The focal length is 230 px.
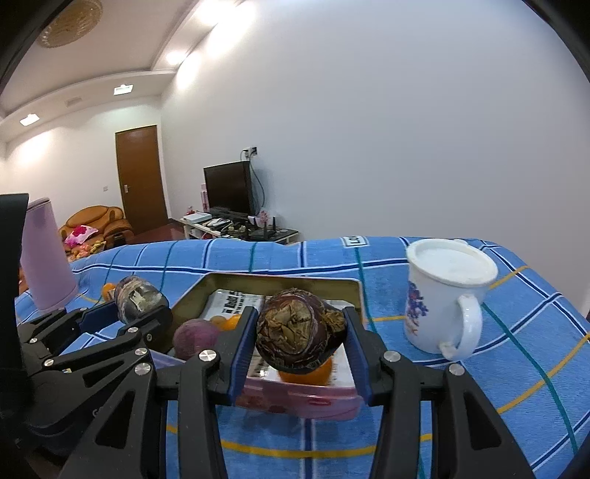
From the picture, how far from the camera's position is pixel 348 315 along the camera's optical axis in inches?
4.18

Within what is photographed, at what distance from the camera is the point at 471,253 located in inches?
7.72

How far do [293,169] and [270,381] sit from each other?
1525mm

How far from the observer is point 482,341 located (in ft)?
0.574

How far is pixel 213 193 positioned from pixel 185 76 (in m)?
2.105

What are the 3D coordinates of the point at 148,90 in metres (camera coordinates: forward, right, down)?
(2.632, -2.729, -3.016)

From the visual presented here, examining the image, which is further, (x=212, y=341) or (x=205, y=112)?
(x=205, y=112)

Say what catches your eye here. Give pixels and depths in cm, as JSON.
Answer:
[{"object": "purple fruit", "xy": [195, 337], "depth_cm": 18.1}, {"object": "white mug", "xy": [444, 295], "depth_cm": 16.2}, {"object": "brown mangosteen", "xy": [299, 339], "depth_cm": 9.6}]

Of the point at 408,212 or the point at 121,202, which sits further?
the point at 121,202

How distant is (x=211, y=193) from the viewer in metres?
2.116

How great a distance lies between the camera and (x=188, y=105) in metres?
2.288

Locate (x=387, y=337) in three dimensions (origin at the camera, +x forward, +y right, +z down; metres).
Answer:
(0.230, 0.102, 0.094)

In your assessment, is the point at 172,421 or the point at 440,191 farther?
the point at 440,191

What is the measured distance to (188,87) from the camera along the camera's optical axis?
2.192 meters

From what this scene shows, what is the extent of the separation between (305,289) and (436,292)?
158 mm

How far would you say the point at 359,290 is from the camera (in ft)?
0.800

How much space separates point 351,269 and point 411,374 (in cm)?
24.3

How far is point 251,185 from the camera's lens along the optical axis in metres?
1.832
